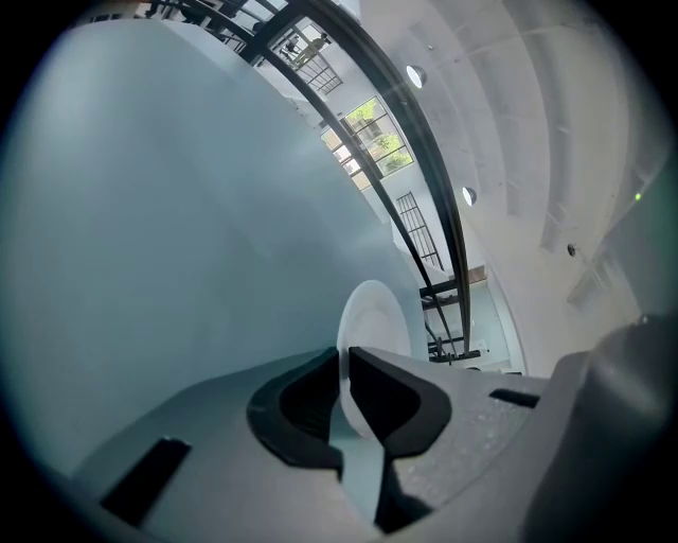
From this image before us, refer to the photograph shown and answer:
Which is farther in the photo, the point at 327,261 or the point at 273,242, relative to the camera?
the point at 327,261

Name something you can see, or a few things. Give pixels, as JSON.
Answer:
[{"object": "plate", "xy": [373, 323]}]

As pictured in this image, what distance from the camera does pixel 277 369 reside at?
0.10 metres

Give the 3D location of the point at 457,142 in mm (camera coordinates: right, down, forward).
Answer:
(3783, -4133, 3686)

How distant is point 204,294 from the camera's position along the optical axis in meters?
0.08

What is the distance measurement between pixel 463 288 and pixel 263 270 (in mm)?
1128

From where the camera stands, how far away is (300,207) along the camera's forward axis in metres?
0.19

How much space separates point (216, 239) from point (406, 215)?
7330 millimetres

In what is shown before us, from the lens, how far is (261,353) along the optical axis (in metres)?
0.10

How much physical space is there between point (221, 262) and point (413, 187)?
8.63m

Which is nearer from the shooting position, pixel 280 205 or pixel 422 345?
pixel 280 205

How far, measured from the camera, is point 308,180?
220mm

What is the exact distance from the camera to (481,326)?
4060 mm

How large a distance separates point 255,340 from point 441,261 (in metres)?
5.49

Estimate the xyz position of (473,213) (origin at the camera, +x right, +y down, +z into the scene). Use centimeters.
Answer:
(455.9, -193.8, 443.4)

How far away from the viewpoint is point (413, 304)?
537 mm

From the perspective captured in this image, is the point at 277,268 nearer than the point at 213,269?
No

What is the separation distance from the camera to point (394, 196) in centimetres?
734.7
